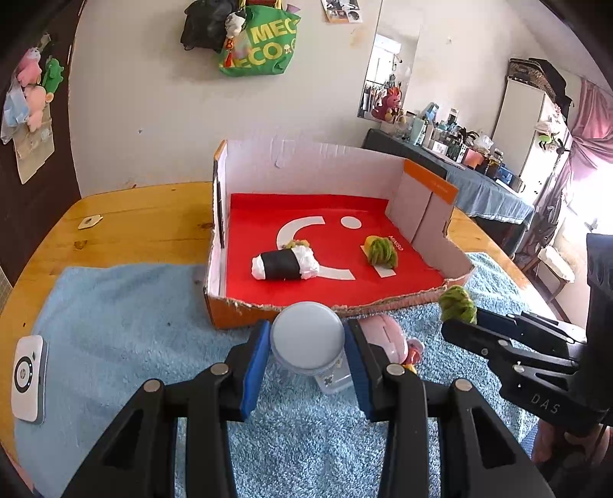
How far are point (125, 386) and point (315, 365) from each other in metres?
0.157

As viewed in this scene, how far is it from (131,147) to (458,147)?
1890 mm

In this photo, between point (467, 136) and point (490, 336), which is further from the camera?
point (467, 136)

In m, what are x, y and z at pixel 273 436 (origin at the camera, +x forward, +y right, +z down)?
(0.131, -0.023, 0.119)

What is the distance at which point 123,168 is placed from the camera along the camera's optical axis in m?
0.971

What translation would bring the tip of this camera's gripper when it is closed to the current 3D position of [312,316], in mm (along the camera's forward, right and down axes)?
(-9, 3, -8)

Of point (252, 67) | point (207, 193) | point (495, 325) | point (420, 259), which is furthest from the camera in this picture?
point (252, 67)

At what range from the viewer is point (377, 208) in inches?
15.18

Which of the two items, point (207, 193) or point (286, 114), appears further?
point (286, 114)

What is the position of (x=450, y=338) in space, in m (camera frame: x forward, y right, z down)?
(0.137, 0.101, 0.052)

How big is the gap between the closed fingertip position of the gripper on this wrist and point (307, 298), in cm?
9.4

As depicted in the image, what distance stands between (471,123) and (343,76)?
1085mm

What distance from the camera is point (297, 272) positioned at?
0.233m

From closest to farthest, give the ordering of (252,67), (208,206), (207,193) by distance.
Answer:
(208,206) → (207,193) → (252,67)

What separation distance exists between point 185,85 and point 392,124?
1154mm

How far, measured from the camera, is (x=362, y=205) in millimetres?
379

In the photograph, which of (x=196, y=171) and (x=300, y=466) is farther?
(x=196, y=171)

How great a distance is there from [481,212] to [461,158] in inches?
17.29

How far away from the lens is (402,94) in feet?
3.486

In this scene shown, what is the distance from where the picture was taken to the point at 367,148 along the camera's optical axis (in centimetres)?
124.6

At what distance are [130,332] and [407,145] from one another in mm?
1227

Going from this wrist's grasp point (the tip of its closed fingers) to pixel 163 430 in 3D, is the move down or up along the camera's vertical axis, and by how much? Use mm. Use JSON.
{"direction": "down", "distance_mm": 17}

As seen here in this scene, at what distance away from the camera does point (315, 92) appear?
101.4 cm

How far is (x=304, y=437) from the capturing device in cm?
13.4

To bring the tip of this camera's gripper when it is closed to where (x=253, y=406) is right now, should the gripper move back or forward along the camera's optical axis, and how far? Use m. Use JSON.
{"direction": "back", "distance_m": 0.055}

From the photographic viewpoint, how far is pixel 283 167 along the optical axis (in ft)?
1.030

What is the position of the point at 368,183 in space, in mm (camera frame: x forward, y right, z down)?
(356, 100, -132)
